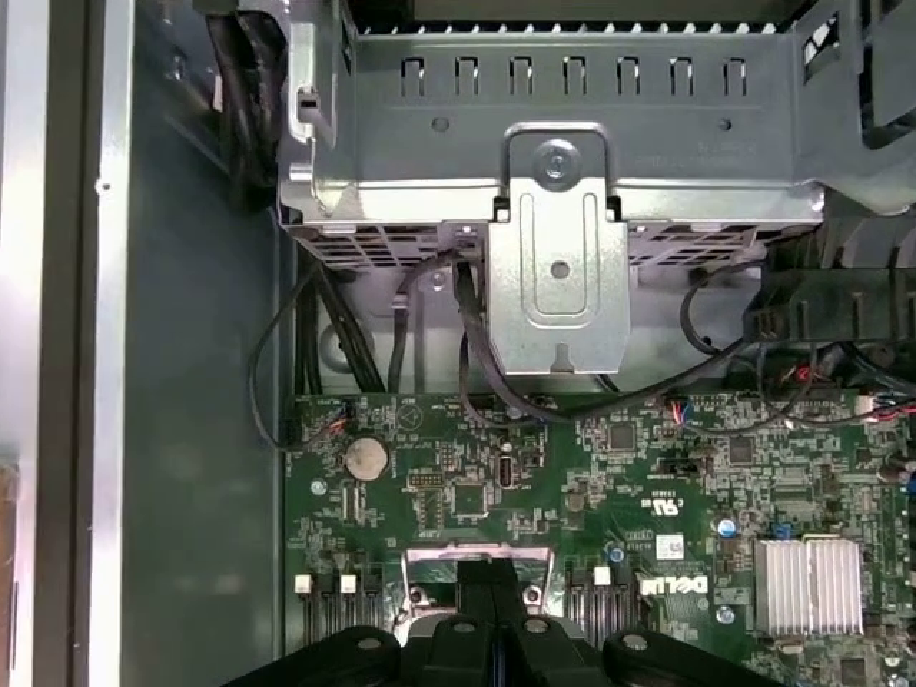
The metal bracket at (558, 261) — how wide is it in reality, in millimeters?
Answer:
Probably around 48 mm.
What size is the metal bracket at (558, 261) along its longest edge, in millimeters?
Answer:
It's 86 mm long.
what is distance of the motherboard to the camera
Report lengths in millimeters.
Answer:
271 mm.
From the metal bracket at (558, 261), how far is the motherboard at (754, 547), in millimeters?
Answer:
Close to 183 mm.
